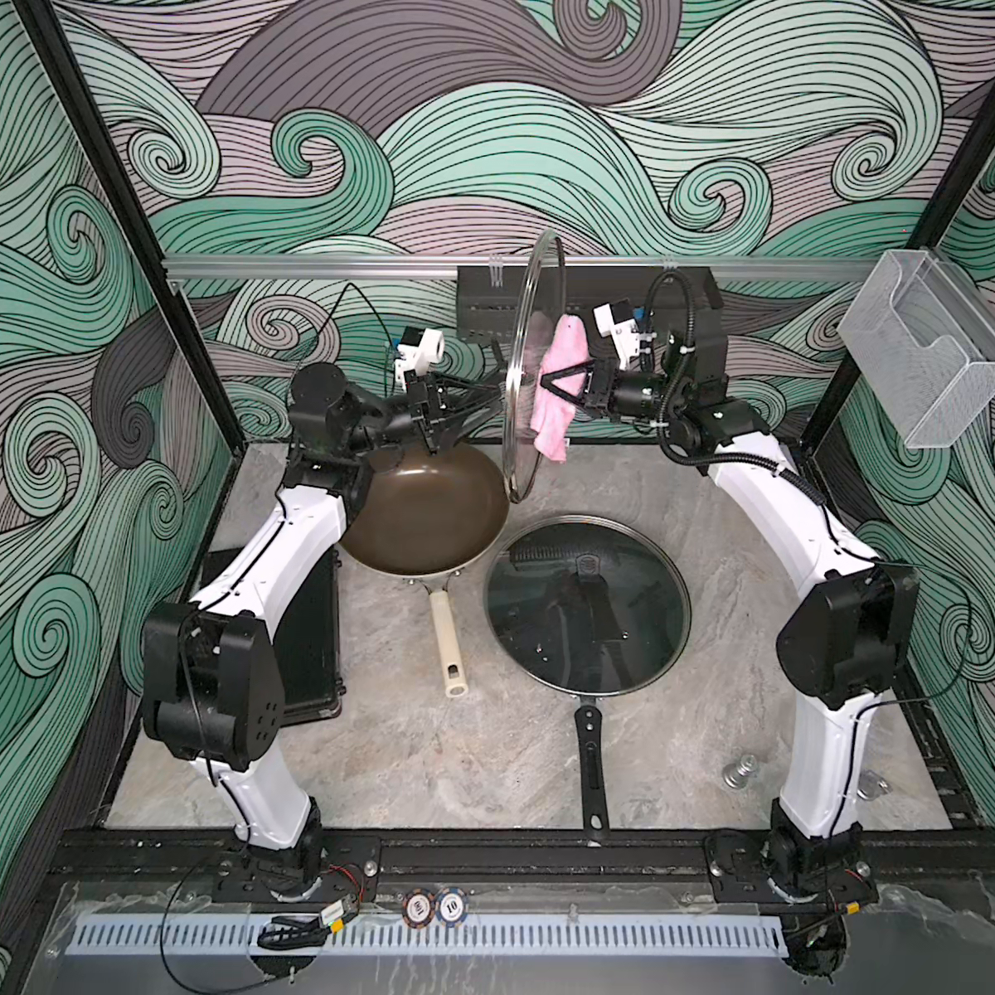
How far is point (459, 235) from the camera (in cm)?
97.1
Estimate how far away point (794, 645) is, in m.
0.554
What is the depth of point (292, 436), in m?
1.272
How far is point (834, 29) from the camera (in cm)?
75.8
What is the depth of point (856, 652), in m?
0.536
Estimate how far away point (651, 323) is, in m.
0.749
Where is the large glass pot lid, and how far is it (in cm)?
(577, 603), 88.3 cm
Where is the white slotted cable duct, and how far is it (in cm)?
(85, 936), 71.1 cm
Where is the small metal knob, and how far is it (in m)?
(735, 775), 0.807 m
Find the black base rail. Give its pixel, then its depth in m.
(854, 862), 0.686 m
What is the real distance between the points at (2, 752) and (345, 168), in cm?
86.2
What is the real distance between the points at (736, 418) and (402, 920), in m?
0.696
